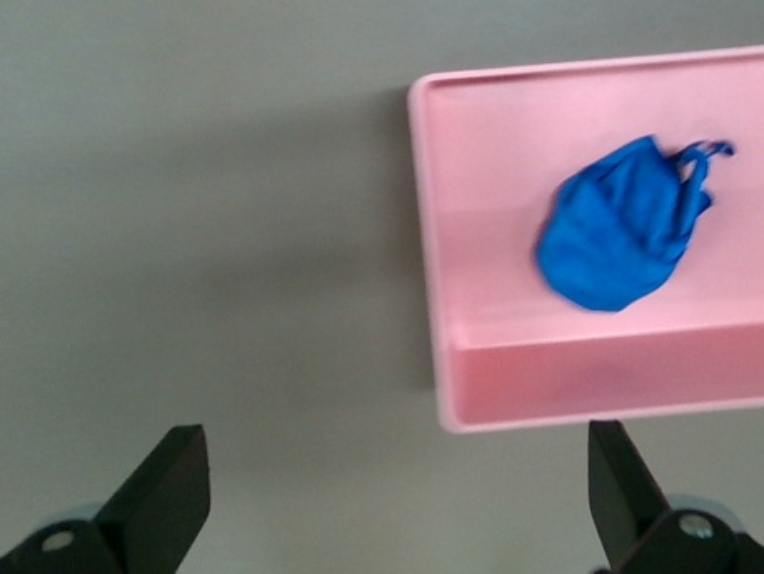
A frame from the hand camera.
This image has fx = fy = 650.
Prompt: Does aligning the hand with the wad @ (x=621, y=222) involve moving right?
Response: Yep.

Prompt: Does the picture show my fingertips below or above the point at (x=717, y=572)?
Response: In the picture, the fingertips are above the point at (x=717, y=572).

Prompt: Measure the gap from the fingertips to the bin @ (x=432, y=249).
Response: 0.26 meters in a straight line.

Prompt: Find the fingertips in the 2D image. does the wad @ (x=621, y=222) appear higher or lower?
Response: The wad @ (x=621, y=222) is higher in the 2D image.

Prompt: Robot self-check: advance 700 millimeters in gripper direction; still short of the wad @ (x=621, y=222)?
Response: Nope.

